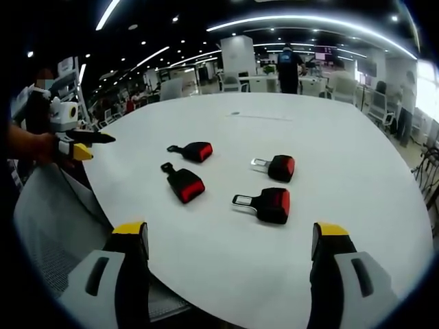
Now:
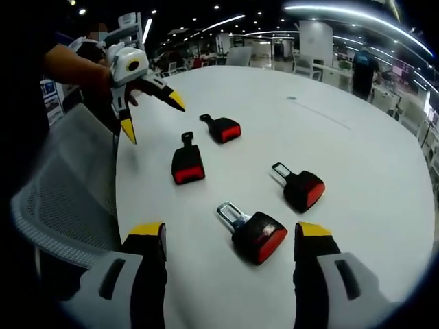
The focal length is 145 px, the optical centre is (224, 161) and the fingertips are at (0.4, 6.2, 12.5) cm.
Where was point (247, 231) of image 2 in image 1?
[265, 200]
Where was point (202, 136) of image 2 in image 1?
[180, 163]
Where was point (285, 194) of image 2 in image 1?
[270, 175]
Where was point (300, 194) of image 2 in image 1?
[280, 170]
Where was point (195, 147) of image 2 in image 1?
[183, 170]
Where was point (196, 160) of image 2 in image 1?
[193, 177]
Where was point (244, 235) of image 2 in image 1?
[264, 202]
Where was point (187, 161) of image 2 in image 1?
[185, 181]
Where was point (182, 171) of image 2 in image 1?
[186, 189]
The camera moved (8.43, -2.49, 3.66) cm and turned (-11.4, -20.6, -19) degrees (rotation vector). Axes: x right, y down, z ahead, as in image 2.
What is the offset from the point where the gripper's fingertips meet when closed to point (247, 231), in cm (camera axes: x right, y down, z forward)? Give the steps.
In image 1: (265, 200)
Lens distortion: small
Without the rotation = (265, 200) rotated by (11.4, 20.6, 19) degrees = (313, 196)
Parallax in x = 313 - 247 = 66 px
Pixels from centre = 313 - 224 = 89 px
Depth = (focal length · move right - pixels from centre · move ahead) / parallax = (145 · 8.43 - 89 · 3.66) / 66 = (1222.35 - 325.74) / 66 = 896.61 / 66 = 13.6 cm
Right of the camera ≈ 2.3 cm
Down from the camera ≈ 7.3 cm
From the fingertips = (right, down, depth) - fingertips = (2.3, 7.3, 13.6) - (0.4, 6.2, 12.5) = (1.9, 1.1, 1.1) cm
Would the fingertips close on that exact spot? maybe
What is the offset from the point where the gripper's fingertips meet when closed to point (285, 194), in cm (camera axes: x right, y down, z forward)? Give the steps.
In image 1: (270, 175)
Lens distortion: small
Without the rotation = (270, 175) rotated by (11.4, 20.6, 19) degrees = (332, 173)
Parallax in x = 332 - 285 = 47 px
Pixels from centre = 332 - 224 = 108 px
Depth = (focal length · move right - pixels from centre · move ahead) / parallax = (145 · 8.43 - 108 · 3.66) / 47 = (1222.35 - 395.28) / 47 = 827.07 / 47 = 17.6 cm
Right of the camera ≈ 8.1 cm
Down from the camera ≈ 4.3 cm
From the fingertips = (right, down, depth) - fingertips = (8.1, 4.3, 17.6) - (0.4, 6.2, 12.5) = (7.7, -1.9, 5.1) cm
Would the fingertips close on that exact spot? no
